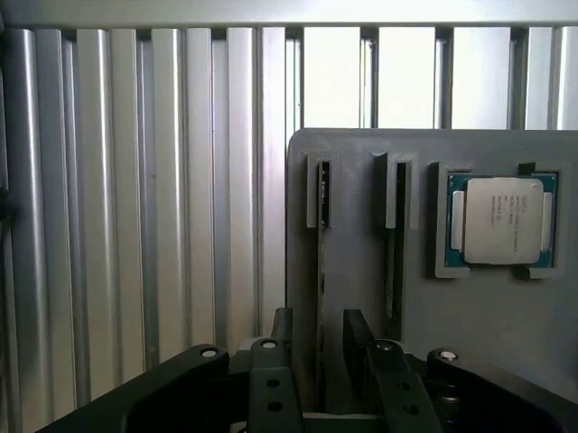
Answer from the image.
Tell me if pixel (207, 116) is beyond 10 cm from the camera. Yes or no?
yes

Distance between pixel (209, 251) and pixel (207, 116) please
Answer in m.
0.073

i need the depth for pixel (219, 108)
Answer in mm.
193

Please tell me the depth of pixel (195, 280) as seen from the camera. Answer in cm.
19.6

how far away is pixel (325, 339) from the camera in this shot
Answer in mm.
190

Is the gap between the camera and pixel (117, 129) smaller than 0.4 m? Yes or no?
yes

